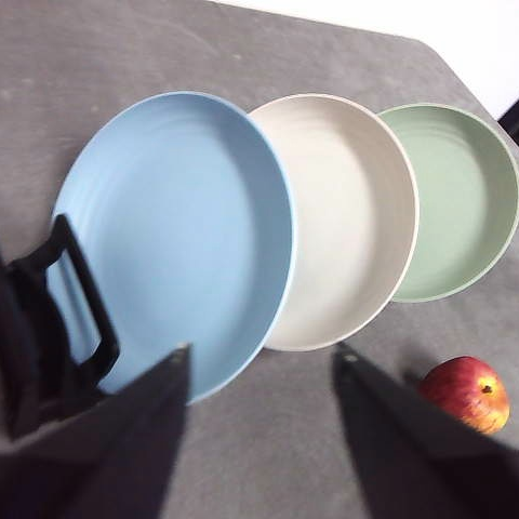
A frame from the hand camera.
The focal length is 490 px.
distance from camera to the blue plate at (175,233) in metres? 0.338 m
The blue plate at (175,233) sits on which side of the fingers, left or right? left
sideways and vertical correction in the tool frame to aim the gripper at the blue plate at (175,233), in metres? left by 0.060 m; down by 0.029 m
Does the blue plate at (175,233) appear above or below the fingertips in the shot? above
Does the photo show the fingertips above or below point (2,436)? above
